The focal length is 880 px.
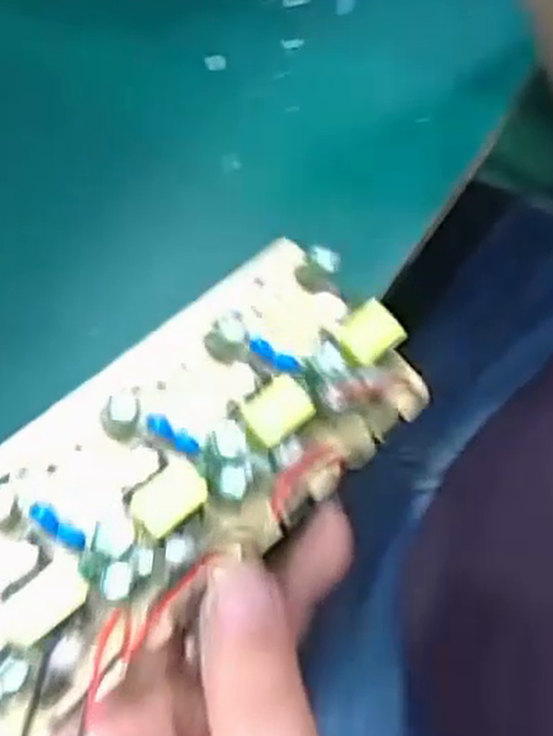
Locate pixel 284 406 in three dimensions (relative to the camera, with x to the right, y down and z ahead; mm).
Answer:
(2, 9, 223)

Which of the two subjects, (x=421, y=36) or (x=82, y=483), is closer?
(x=82, y=483)

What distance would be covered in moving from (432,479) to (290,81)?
8.09 inches

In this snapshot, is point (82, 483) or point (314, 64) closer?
point (82, 483)

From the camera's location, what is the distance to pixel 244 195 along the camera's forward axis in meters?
0.39

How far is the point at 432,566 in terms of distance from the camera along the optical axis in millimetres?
402

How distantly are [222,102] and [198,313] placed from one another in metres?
0.18

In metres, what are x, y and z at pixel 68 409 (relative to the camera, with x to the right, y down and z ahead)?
(-0.053, 0.010, 0.223)

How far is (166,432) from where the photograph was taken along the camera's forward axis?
0.734ft

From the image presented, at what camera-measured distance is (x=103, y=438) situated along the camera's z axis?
0.22 m

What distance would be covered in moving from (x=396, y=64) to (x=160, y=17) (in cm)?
11.2

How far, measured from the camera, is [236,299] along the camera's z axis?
24.6 centimetres

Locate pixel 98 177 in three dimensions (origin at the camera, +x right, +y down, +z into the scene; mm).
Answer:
(-81, -87, 385)

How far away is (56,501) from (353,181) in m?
0.23

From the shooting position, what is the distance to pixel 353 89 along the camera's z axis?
1.282 feet

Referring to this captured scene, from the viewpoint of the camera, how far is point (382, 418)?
244mm

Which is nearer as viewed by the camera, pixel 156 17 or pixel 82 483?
pixel 82 483

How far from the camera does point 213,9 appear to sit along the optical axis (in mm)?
396

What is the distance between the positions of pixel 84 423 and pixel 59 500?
0.064 ft

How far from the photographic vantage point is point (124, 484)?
0.22 m

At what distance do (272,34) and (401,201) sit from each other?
9.9 cm
